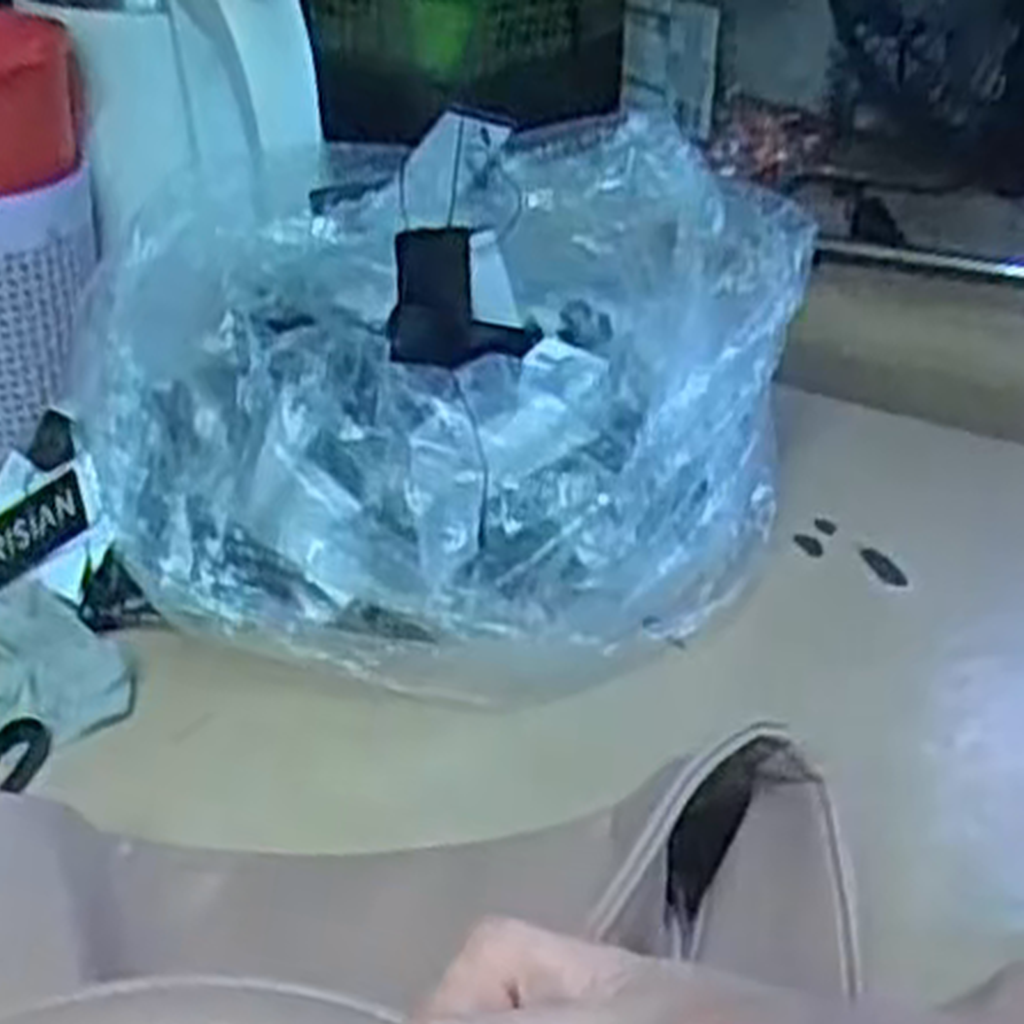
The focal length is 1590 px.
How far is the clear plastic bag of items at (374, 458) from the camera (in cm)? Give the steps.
Endpoints: (66, 403), (773, 403)
True span ≈ 25.6 cm
Span in pixels = 773 − 66 = 707 px
Distance = focal length × true span ÷ span in pixels = 1590 × 25.6 ÷ 707 = 57.6 cm
